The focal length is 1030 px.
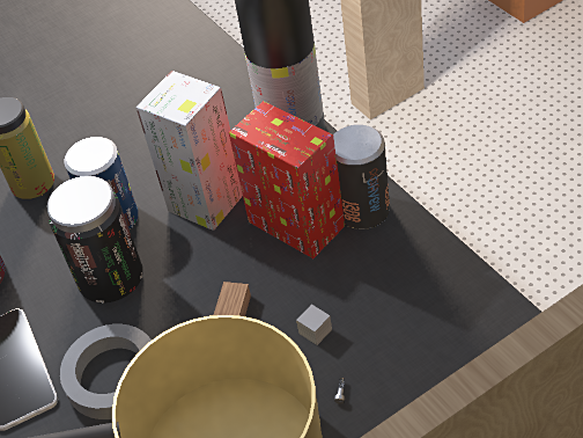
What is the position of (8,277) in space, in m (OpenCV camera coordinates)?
(-0.356, 0.074, 1.291)

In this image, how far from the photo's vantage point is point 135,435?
3.520 feet

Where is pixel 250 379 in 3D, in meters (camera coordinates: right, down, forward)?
(-0.046, 0.177, 1.145)

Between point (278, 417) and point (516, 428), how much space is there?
1.664ft

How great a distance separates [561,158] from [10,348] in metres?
1.671

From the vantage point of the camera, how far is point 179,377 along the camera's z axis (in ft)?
3.669

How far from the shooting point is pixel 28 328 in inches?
48.16

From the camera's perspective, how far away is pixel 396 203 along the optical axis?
1.295 meters

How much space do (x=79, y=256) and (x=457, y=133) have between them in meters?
1.612

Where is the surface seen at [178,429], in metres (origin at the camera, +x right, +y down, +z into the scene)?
(-0.122, 0.226, 1.115)

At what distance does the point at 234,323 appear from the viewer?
1.073m

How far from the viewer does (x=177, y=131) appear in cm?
118.1

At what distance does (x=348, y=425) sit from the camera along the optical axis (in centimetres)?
109.8

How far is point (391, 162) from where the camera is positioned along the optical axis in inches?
101.64

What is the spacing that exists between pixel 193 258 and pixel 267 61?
0.846 feet

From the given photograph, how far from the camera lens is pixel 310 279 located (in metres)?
1.232

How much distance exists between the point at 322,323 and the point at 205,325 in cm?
14.8
